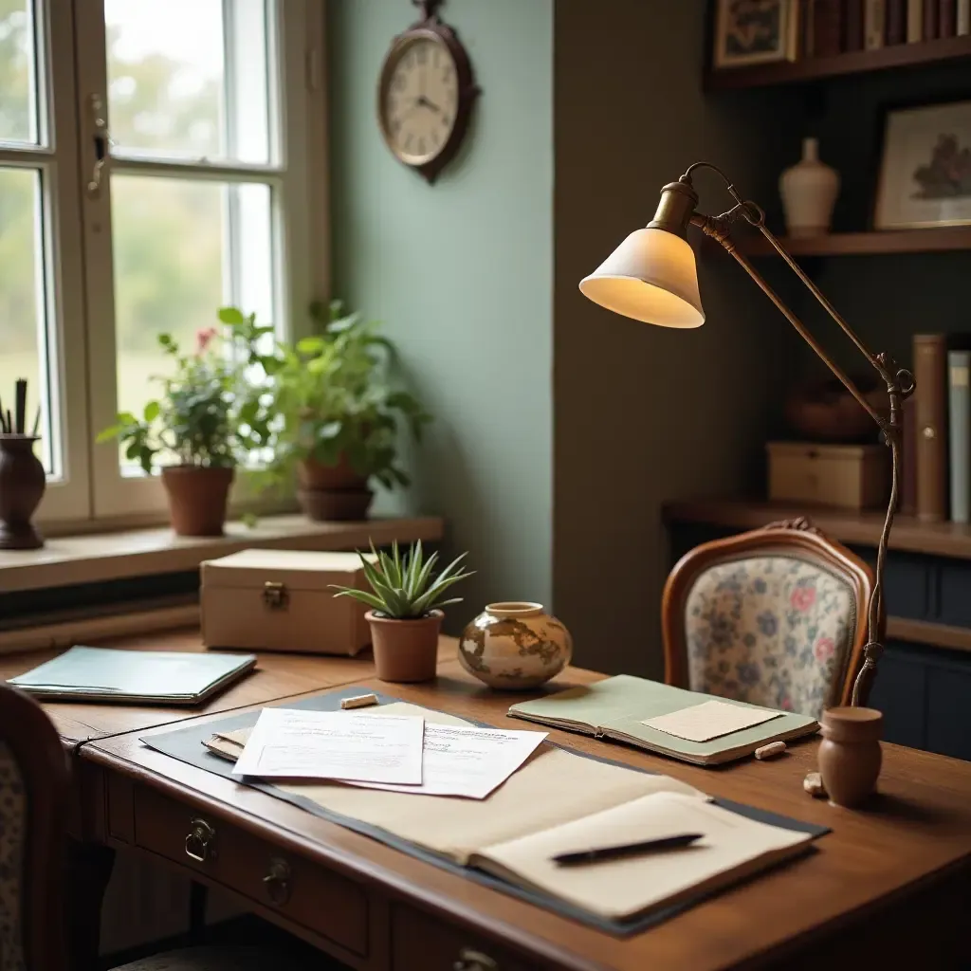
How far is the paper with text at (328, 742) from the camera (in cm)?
175.0
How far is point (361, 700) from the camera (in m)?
1.978
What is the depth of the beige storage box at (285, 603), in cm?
236.3
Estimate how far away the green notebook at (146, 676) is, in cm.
214.3
